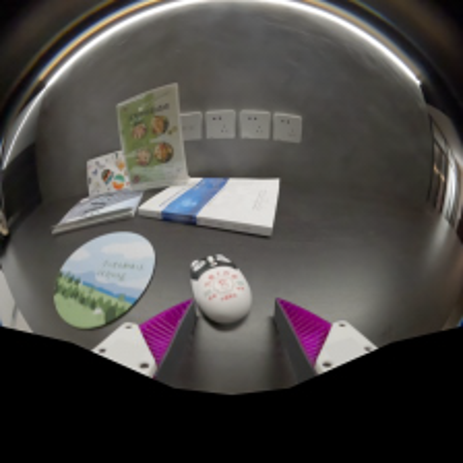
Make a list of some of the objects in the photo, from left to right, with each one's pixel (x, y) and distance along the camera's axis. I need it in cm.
- round landscape mouse pad: [100, 282]; 21.3 cm
- white patterned card: [108, 172]; 51.9 cm
- gray book: [116, 205]; 42.2 cm
- green menu sign: [151, 139]; 43.9 cm
- white wall socket: [191, 122]; 47.5 cm
- white computer mouse: [220, 290]; 17.9 cm
- white wall socket: [220, 125]; 47.9 cm
- white and blue book: [226, 203]; 38.5 cm
- white wall socket: [253, 125]; 47.5 cm
- white wall socket: [286, 127]; 47.1 cm

